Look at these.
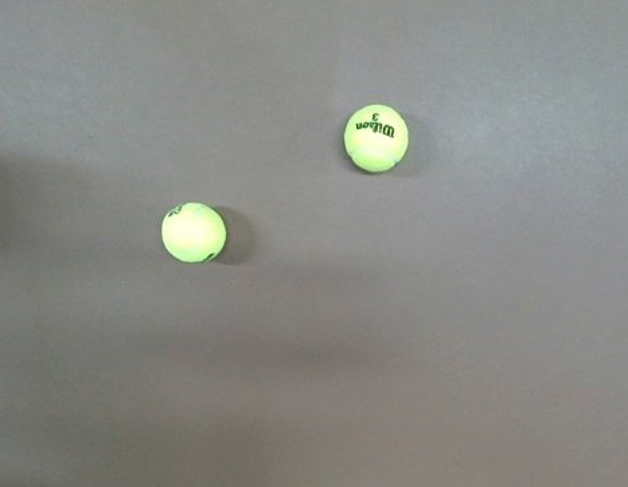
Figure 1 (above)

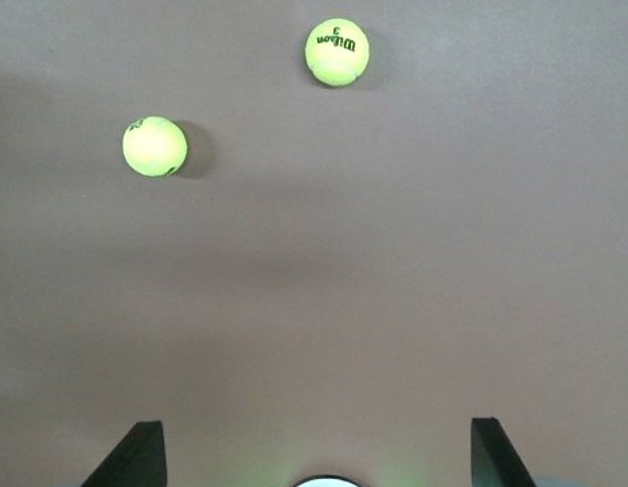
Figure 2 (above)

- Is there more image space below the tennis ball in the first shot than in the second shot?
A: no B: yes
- A: no
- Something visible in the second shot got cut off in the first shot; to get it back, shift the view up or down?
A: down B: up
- A: down
